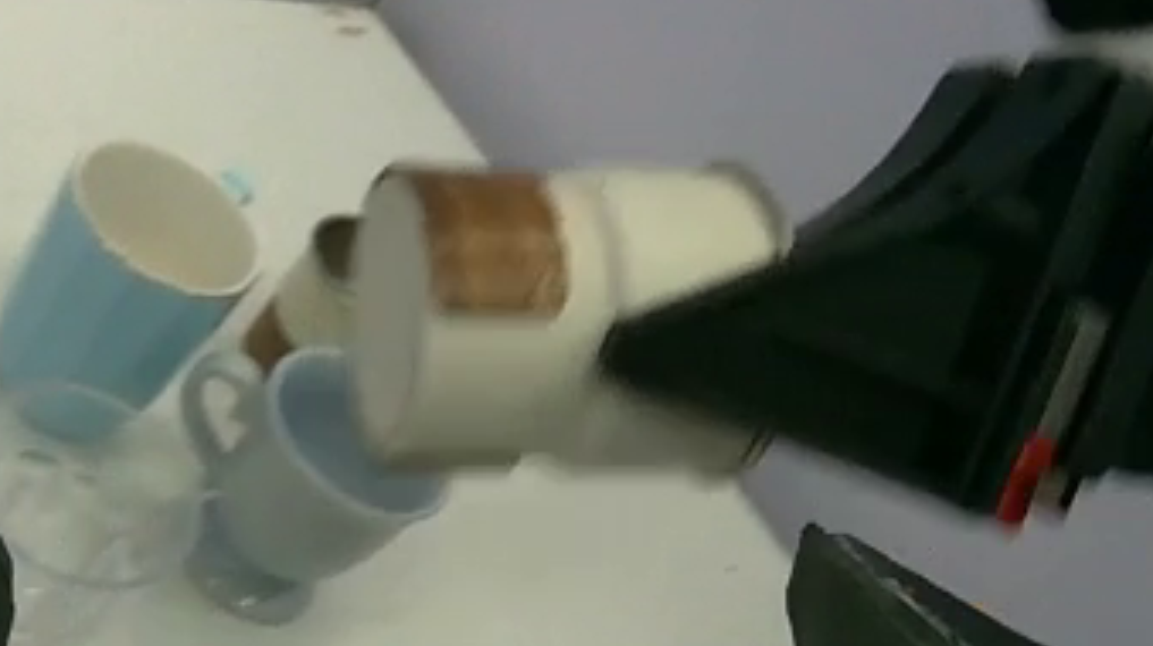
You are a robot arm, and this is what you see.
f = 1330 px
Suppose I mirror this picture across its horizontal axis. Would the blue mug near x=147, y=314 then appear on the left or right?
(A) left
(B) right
(A) left

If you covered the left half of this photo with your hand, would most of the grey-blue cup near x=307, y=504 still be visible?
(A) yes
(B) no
(B) no

